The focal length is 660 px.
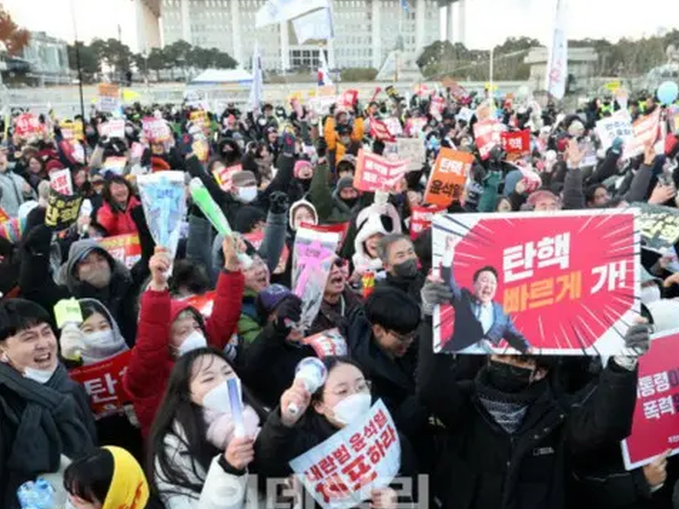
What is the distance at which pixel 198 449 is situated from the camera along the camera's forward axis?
2.07m

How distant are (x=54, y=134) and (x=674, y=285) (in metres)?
12.0

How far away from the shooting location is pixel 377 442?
2134 mm

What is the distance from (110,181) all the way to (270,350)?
3.15m

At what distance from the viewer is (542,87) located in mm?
24984

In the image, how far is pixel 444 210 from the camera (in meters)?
5.65

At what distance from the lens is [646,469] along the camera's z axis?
2.33 metres

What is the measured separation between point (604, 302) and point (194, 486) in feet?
4.58

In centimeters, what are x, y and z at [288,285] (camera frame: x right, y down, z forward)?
(-33, 21, 432)

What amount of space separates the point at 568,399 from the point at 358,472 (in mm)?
766

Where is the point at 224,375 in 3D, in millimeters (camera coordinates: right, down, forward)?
(-389, 410, 2223)

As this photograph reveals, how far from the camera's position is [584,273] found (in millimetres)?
2117

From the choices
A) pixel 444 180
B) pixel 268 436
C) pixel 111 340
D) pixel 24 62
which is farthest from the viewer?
pixel 24 62

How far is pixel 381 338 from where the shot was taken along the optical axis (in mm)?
2792

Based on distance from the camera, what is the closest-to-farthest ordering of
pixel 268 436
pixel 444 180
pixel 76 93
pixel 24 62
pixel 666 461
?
pixel 268 436, pixel 666 461, pixel 444 180, pixel 76 93, pixel 24 62

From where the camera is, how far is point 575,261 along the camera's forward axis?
2.12 meters

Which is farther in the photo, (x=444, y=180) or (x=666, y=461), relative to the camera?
(x=444, y=180)

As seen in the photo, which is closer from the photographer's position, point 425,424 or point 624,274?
point 624,274

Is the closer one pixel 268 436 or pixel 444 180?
pixel 268 436

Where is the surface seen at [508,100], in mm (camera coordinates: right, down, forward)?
(5455, -4981, 21439)

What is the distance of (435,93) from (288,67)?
51.8 meters

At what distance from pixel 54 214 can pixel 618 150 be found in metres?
6.16

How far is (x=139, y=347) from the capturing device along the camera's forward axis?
8.58 ft
